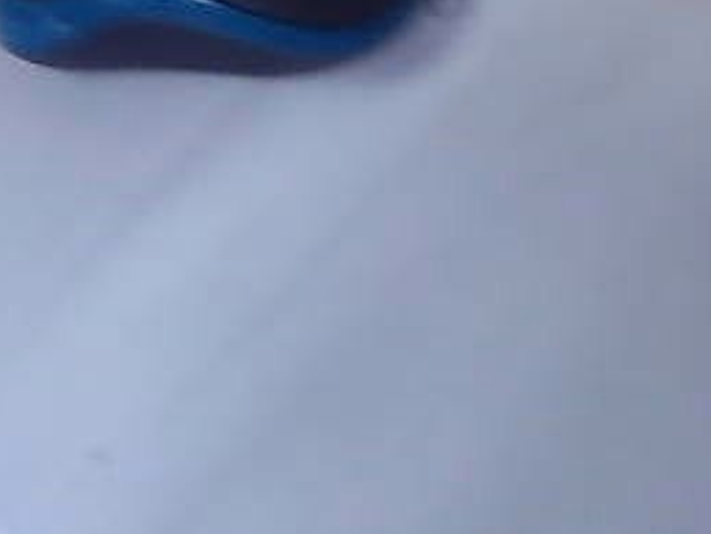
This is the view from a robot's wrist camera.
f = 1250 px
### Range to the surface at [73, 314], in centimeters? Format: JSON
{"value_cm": 25.7}

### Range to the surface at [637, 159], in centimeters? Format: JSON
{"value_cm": 25.0}

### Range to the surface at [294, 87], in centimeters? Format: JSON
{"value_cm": 27.1}

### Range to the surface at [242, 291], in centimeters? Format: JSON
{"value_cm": 25.3}

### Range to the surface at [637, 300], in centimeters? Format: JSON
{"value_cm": 23.8}

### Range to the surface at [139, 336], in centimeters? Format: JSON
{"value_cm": 25.3}

